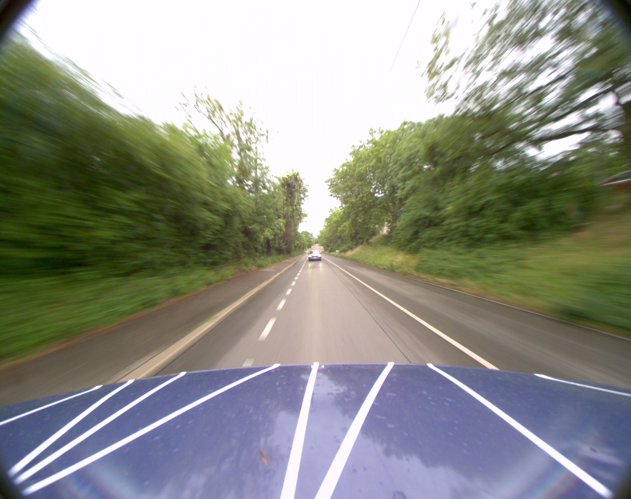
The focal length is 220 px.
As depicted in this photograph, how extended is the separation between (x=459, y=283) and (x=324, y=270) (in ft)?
30.1

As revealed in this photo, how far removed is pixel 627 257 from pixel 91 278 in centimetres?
1302

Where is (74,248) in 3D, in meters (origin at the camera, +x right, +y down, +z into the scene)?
(-4.53, -0.07, 4.14)

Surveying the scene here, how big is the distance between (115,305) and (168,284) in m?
2.64

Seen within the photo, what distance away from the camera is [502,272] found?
786 cm

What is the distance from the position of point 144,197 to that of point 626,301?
35.2 ft

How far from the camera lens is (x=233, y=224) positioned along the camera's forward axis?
11.9 m

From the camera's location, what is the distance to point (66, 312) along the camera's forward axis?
400 cm

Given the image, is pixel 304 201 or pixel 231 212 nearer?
pixel 231 212

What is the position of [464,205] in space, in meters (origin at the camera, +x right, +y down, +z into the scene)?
(6.56, -2.08, 9.81)

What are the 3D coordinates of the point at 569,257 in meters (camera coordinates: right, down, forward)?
(8.11, 0.17, 7.10)

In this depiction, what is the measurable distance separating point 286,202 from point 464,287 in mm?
24011

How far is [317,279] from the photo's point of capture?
39.8 feet

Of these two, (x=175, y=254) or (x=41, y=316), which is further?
(x=175, y=254)

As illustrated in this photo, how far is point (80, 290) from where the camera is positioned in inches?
178

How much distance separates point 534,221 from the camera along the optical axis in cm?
940

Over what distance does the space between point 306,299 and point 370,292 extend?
2.62 metres

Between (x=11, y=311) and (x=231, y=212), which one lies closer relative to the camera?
(x=11, y=311)

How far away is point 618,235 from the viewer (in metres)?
6.75

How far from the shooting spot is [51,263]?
404cm

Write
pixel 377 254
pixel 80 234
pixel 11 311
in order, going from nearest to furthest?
pixel 11 311 → pixel 80 234 → pixel 377 254

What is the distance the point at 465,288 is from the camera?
335 inches

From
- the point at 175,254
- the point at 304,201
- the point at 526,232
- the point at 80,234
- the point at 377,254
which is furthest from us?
the point at 304,201
